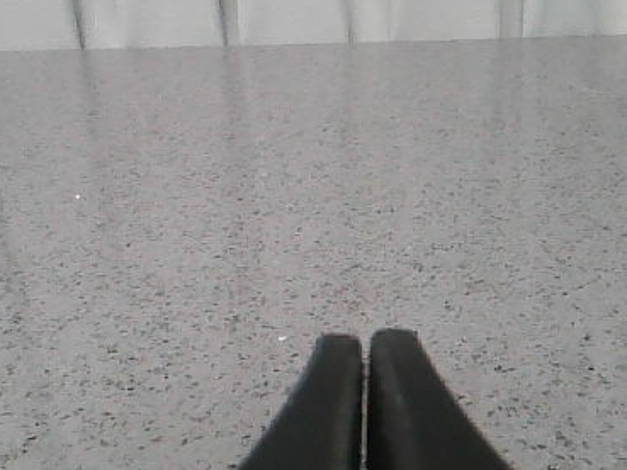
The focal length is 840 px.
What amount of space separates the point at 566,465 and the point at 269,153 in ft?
0.985

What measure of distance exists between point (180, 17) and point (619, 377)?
56.1 centimetres

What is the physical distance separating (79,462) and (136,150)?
289 millimetres

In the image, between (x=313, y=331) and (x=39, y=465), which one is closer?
(x=39, y=465)

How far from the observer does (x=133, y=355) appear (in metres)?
0.328

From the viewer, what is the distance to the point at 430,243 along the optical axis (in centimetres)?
39.6

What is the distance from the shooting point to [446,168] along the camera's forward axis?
18.78 inches

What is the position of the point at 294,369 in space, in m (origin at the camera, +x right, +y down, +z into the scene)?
(-0.007, 0.049, 0.314)

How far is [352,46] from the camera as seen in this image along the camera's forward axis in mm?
737

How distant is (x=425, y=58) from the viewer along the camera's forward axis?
0.690 meters

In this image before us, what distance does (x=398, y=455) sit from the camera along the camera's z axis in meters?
0.086

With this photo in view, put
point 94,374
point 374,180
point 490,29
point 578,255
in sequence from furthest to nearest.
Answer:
point 490,29, point 374,180, point 578,255, point 94,374

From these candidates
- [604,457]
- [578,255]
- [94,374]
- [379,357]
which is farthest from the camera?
[578,255]

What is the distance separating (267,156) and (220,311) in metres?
0.175

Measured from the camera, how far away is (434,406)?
9.4cm

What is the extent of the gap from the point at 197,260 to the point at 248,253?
23 millimetres

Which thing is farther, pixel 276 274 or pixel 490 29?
pixel 490 29

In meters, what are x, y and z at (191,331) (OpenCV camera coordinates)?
(-0.048, 0.038, 0.340)

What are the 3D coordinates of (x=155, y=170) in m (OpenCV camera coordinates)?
(-0.093, -0.038, 0.498)

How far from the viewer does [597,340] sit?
31.8cm

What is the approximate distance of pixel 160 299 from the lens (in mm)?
364

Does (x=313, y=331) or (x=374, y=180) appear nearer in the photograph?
(x=313, y=331)

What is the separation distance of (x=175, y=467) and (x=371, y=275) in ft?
0.437
